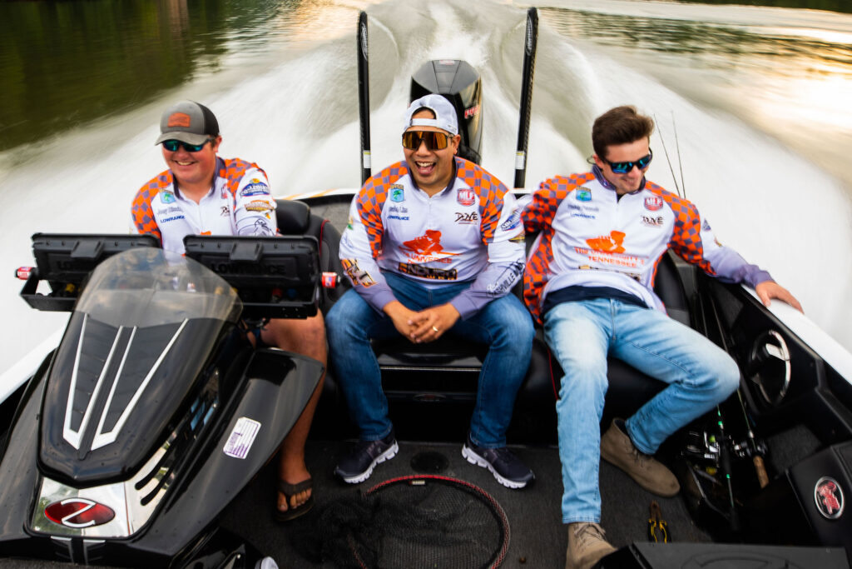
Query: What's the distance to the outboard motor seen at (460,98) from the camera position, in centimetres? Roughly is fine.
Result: ~326 centimeters
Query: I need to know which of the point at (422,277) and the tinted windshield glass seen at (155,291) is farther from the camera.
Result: the point at (422,277)
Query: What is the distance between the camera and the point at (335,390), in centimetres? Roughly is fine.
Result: ~242 centimeters
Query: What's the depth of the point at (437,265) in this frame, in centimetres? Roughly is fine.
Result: ~248 centimeters
